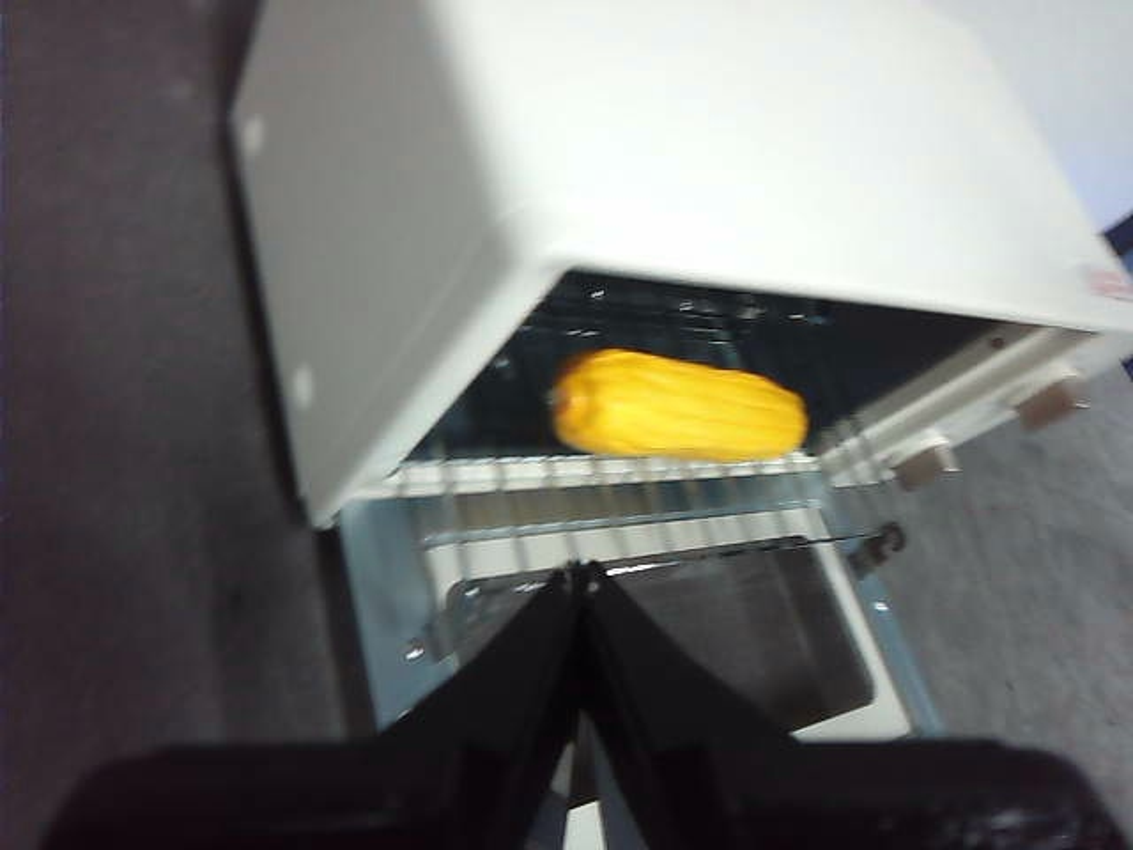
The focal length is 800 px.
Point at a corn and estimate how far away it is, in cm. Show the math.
Location: (677, 408)
Edge pixels: (676, 459), (681, 362)
Apparent size = √((681 - 676)² + (459 - 362)²) = 97 px
Physical size ≈ 3.6 cm
Distance from the camera = focal length · physical size / apparent size = 800 · 3.6 / 97 = 29.7 cm
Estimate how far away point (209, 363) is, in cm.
34.3
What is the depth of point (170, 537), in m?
0.302
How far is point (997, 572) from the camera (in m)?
0.587
